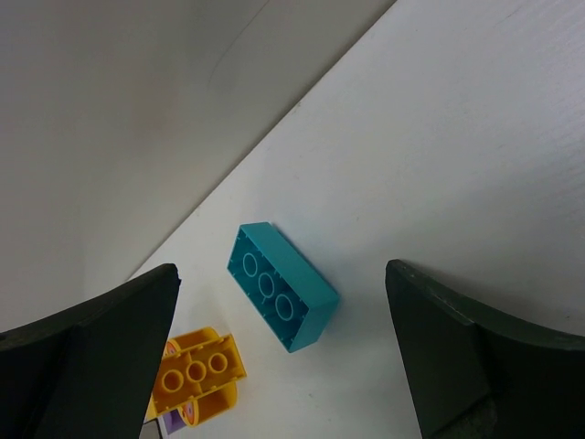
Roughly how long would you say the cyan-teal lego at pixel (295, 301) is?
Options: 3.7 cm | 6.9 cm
6.9 cm
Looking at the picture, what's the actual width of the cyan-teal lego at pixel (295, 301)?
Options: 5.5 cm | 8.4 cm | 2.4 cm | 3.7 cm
3.7 cm
